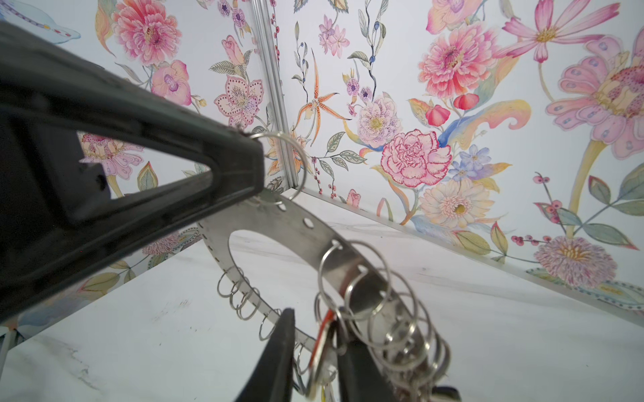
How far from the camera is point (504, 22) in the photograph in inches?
13.47

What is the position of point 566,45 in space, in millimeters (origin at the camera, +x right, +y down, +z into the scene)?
(350, -187, 311)

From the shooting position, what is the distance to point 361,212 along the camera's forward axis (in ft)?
2.21

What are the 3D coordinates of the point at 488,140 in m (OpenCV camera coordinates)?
(0.322, -0.085, 0.413)

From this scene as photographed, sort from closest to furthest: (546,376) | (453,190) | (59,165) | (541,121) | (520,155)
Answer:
1. (59,165)
2. (546,376)
3. (541,121)
4. (520,155)
5. (453,190)

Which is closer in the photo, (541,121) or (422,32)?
(541,121)

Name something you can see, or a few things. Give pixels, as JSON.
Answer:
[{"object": "red-tagged key", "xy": [322, 334]}, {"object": "keyring", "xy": [299, 223]}]

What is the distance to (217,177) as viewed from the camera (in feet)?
0.22

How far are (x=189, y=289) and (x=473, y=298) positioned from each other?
0.55 meters

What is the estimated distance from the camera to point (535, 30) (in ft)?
1.06

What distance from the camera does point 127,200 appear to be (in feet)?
0.24

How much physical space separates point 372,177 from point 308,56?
35.8cm

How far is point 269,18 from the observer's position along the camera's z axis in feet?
2.16

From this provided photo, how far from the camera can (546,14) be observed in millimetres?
313

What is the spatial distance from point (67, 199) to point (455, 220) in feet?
1.94

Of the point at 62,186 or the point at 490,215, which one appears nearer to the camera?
the point at 62,186

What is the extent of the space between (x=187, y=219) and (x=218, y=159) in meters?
0.02

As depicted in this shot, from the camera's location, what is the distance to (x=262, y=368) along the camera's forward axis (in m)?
0.06
